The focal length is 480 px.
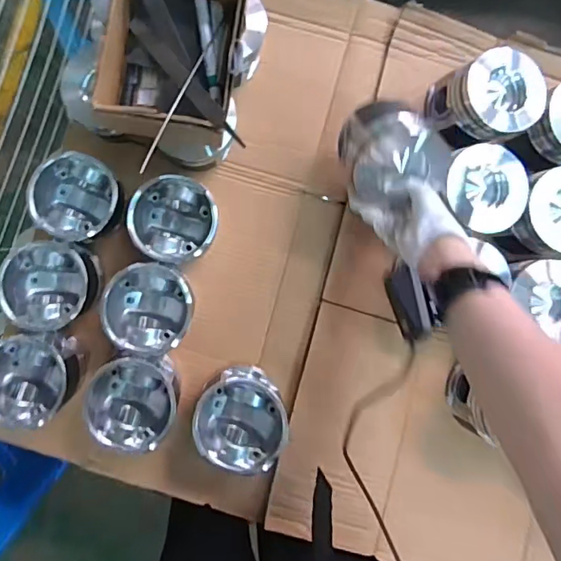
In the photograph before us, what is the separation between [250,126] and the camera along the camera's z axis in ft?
2.25

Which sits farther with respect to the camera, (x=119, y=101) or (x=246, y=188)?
(x=246, y=188)

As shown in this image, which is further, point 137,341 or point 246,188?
point 246,188

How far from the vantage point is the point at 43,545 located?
48.90 inches

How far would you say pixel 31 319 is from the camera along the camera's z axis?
22.14 inches

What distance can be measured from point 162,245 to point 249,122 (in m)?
0.23

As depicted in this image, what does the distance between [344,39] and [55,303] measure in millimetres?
567

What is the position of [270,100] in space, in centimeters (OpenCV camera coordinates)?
(-1.6, -26.9, 68.3)

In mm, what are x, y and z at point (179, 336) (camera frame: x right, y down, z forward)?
(-129, 67, 598)

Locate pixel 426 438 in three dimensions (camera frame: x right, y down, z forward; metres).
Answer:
(0.195, 0.214, 0.740)

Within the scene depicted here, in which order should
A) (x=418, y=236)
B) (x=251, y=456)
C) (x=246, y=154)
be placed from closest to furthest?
(x=418, y=236)
(x=251, y=456)
(x=246, y=154)

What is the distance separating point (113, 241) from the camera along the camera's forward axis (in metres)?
0.65

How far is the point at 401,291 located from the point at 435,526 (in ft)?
1.26

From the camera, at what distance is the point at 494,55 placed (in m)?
0.62

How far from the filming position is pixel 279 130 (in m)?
0.69

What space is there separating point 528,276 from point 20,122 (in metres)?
1.04

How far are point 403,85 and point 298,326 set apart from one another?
389mm

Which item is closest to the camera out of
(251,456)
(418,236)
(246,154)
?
(418,236)

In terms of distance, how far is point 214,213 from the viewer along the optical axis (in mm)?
599

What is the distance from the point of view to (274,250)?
2.317ft

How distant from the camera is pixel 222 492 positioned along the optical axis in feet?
2.30

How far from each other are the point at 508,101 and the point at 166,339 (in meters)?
0.55

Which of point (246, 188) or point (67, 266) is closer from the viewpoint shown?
point (67, 266)
